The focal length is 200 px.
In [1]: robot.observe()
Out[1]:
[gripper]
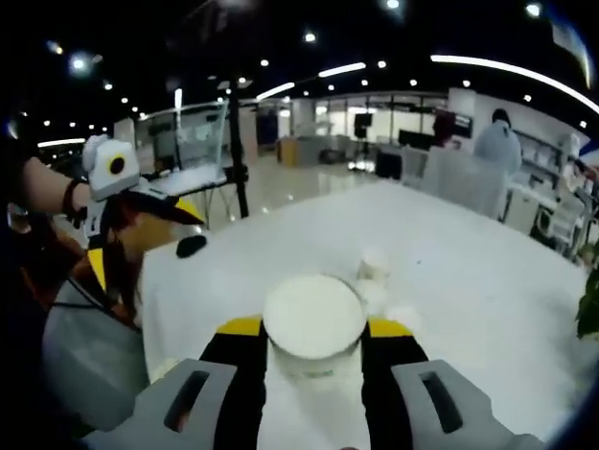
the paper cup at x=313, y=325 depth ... 0.1 meters
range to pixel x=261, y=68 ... 3.8 meters
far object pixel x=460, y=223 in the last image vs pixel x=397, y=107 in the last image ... pixel x=397, y=107 in the last image
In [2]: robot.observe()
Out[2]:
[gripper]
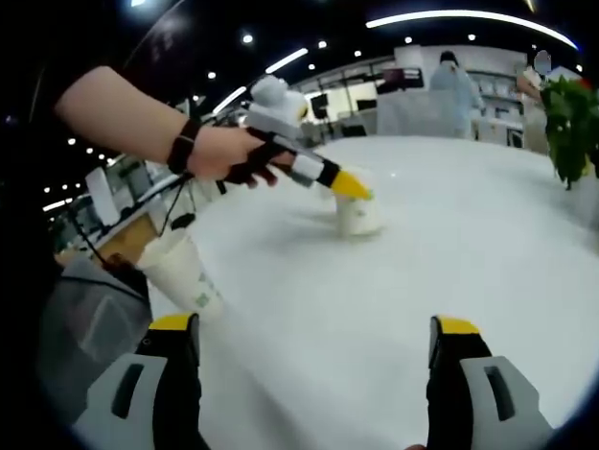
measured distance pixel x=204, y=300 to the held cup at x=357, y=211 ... 0.2 meters
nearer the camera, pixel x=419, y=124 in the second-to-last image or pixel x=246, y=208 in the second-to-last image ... pixel x=246, y=208 in the second-to-last image
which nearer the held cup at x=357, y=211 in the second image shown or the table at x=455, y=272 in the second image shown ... the table
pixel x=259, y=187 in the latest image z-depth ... 0.7 meters
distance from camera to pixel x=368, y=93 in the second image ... 4.5 meters
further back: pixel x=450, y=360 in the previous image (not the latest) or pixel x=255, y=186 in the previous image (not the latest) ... pixel x=255, y=186 in the previous image (not the latest)
